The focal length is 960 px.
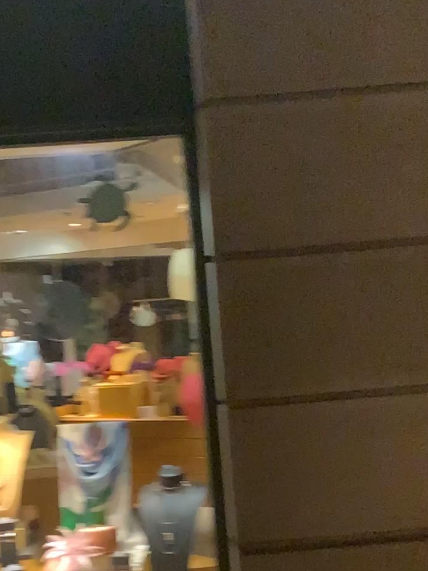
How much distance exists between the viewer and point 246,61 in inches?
121

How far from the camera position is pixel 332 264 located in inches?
121

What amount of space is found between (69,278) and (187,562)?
1224 millimetres

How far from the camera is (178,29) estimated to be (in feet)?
10.5

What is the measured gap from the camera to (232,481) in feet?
10.1

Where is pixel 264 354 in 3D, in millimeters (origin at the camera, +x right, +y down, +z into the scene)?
(160, 221, 3061)

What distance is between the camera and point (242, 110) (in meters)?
3.08

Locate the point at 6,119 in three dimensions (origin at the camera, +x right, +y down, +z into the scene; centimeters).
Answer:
(-67, -53, 316)

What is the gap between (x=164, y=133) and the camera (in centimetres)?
323

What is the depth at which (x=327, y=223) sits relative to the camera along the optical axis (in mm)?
3076

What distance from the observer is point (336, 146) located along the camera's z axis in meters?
3.08

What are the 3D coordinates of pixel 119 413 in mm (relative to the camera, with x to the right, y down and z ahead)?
(-360, 488, 3640)

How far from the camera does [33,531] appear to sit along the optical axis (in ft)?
12.9
